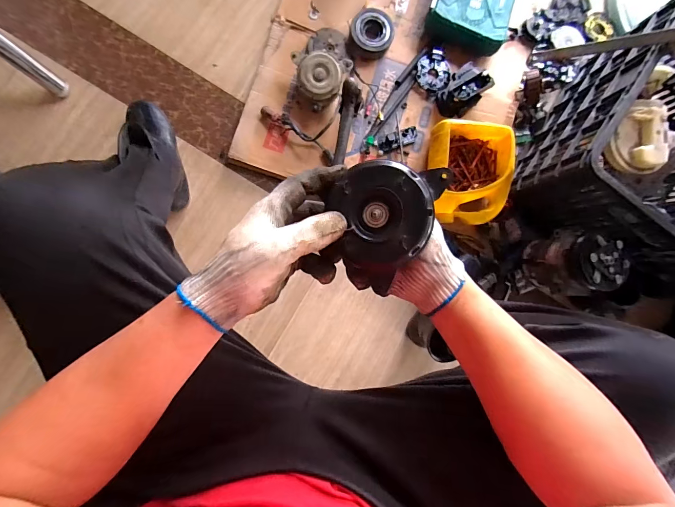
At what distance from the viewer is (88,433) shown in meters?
0.236

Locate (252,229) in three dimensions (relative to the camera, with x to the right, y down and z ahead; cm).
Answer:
(-6.9, -1.9, 26.2)

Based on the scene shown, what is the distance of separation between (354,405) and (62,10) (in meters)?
1.079

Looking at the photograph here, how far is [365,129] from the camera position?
0.789 metres

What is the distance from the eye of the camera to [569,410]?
268mm

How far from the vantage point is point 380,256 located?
289 millimetres

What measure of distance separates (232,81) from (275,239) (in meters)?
0.683

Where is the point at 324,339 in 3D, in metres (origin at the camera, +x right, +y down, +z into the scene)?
(-0.030, 0.198, 0.761)

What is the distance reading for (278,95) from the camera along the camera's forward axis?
767 millimetres

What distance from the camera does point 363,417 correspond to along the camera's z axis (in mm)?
398

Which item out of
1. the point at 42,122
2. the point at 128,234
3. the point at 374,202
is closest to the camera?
the point at 374,202

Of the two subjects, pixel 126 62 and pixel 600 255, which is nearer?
pixel 600 255

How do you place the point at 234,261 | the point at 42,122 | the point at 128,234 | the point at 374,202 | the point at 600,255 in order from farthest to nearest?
1. the point at 42,122
2. the point at 600,255
3. the point at 128,234
4. the point at 374,202
5. the point at 234,261

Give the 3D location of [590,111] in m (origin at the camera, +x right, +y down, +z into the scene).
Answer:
(0.507, -0.284, 0.659)

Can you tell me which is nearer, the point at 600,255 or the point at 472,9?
the point at 600,255

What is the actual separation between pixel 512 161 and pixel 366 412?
61.6 cm

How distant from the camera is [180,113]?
2.472 ft

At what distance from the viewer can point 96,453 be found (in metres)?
0.249

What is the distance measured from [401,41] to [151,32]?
1.976ft

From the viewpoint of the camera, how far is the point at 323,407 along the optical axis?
40.1 centimetres

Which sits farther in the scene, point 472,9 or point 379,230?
point 472,9

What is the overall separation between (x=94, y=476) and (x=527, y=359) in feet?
1.203

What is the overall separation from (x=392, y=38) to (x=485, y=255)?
56.8 centimetres
